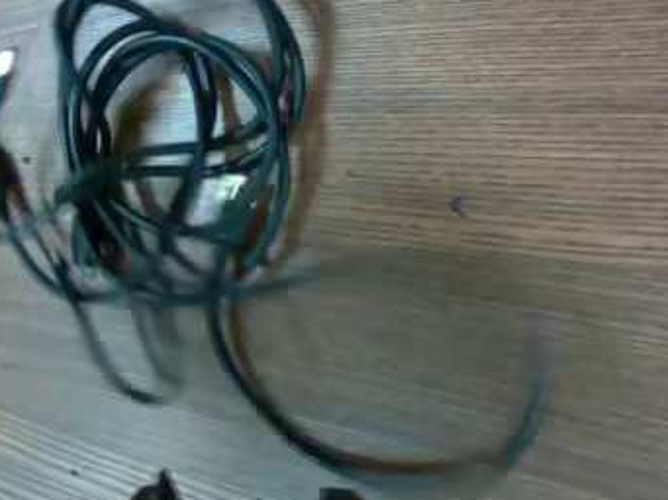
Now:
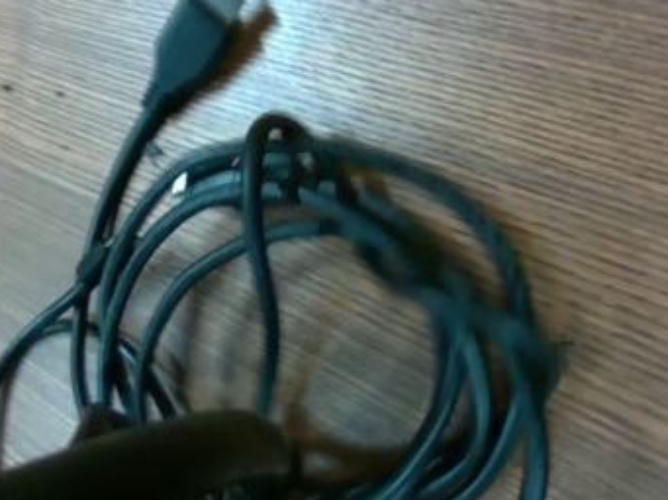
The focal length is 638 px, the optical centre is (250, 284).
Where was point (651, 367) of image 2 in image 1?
[508, 194]
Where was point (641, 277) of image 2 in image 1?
[484, 140]
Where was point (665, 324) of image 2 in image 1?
[506, 164]
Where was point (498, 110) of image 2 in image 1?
[369, 68]
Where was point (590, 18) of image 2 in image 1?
out of view
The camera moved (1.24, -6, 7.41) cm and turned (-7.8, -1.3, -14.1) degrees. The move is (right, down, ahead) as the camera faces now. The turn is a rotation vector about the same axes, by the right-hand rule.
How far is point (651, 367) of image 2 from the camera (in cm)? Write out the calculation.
In image 1: (508, 194)
Lens distortion: small
Without the rotation = (508, 194) rotated by (7.8, 1.3, 14.1) degrees = (556, 173)
Shift in y = 173 - 367 = -194 px
Pixels from centre = 173 - 284 = -111 px
Depth = (focal length * move down - pixels from centre * move ahead) / shift = (638 * (-6) - (-111) * 7.41) / (-194) = (-3828 - (-822.51)) / (-194) = -3005.49 / (-194) = 15.5 cm
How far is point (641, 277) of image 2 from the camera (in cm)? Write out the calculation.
In image 1: (484, 140)
Lens distortion: small
Without the rotation = (484, 140) rotated by (7.8, 1.3, 14.1) degrees = (549, 112)
Shift in y = 112 - 277 = -165 px
Pixels from centre = 112 - 284 = -172 px
Depth = (focal length * move down - pixels from centre * move ahead) / shift = (638 * (-6) - (-172) * 7.41) / (-165) = (-3828 - (-1274.52)) / (-165) = -2553.48 / (-165) = 15.5 cm
